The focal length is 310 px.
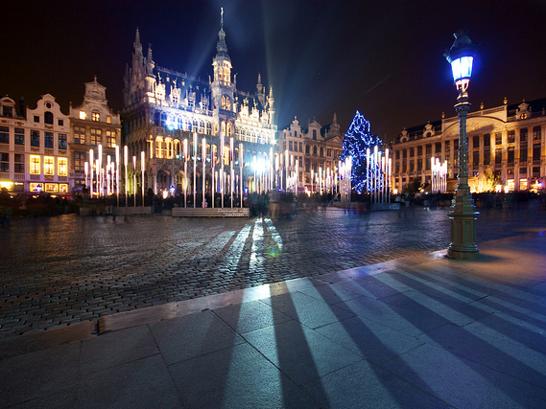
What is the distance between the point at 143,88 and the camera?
4817 cm

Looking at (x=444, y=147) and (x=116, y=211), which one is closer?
(x=116, y=211)

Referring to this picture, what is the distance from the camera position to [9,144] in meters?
38.2

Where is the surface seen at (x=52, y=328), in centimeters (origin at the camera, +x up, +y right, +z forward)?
(-136, -243, 330)

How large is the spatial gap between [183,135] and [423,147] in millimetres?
56083

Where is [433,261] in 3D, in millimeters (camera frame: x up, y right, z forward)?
(-1138, 3162, 6140)

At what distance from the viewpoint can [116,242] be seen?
9.29 meters

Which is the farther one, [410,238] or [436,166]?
[436,166]

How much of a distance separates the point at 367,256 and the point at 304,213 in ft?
58.8

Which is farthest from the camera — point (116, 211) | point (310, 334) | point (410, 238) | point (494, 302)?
point (116, 211)

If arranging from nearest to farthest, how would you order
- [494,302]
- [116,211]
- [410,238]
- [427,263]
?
[494,302] → [427,263] → [410,238] → [116,211]

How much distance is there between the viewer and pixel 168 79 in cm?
5147

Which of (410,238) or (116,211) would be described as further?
(116,211)

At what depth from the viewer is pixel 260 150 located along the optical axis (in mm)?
62389

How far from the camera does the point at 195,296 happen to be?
4.33 meters

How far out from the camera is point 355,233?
11.6 meters

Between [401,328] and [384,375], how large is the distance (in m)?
0.94

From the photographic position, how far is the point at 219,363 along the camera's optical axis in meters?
2.39

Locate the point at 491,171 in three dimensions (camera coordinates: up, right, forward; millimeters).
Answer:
(6310, 42225, 60338)

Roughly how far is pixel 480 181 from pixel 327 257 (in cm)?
6728

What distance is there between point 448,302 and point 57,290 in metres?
5.56

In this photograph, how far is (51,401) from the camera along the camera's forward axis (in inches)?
76.6

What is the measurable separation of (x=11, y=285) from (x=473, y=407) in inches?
246
